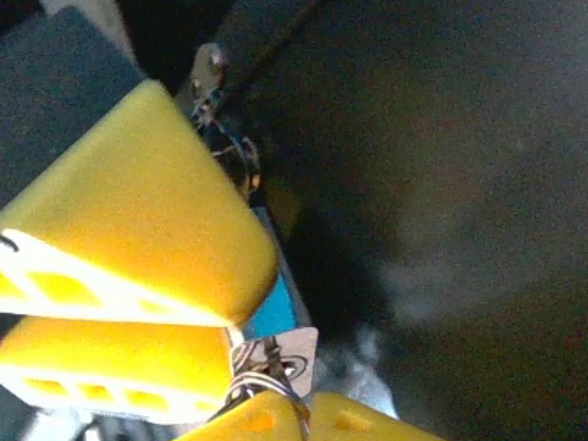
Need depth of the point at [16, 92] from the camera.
Around 0.101m.

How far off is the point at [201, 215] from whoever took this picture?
Roughly 0.096m.

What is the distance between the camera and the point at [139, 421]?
Its depth is about 0.504m.

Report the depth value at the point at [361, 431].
About 0.076m.

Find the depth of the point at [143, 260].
0.090m or so.

